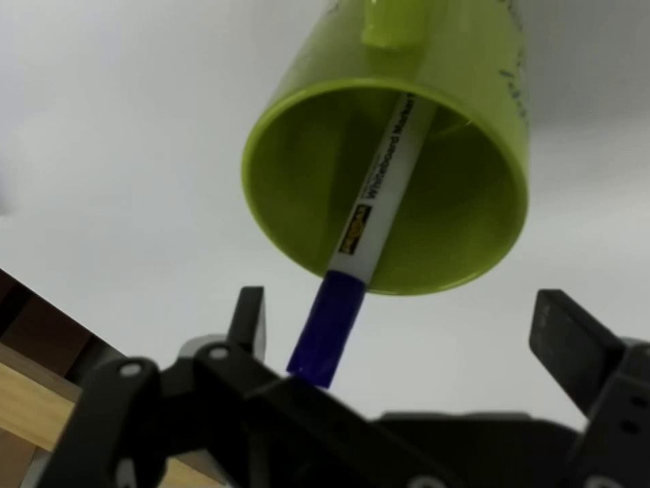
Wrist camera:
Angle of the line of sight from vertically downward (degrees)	50°
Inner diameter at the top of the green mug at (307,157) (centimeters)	8.0 cm
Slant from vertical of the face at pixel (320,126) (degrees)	3°
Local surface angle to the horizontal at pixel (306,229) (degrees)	90°
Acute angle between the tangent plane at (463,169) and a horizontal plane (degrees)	89°
